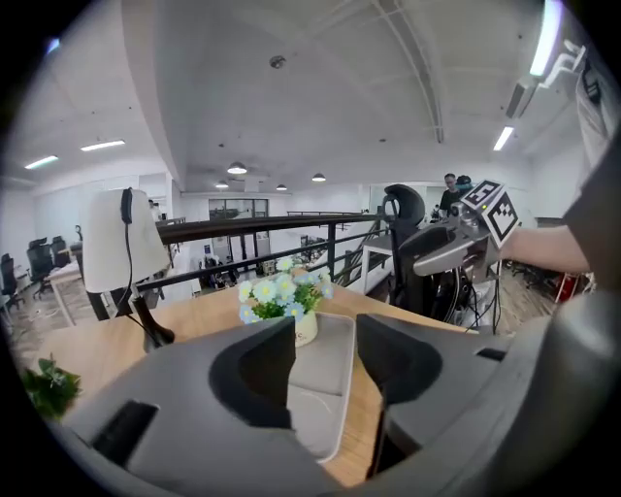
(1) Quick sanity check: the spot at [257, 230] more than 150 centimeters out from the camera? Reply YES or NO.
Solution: NO.
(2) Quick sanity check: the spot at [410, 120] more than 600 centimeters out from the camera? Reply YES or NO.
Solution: NO.
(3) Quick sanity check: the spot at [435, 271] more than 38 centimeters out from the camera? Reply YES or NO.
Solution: NO.
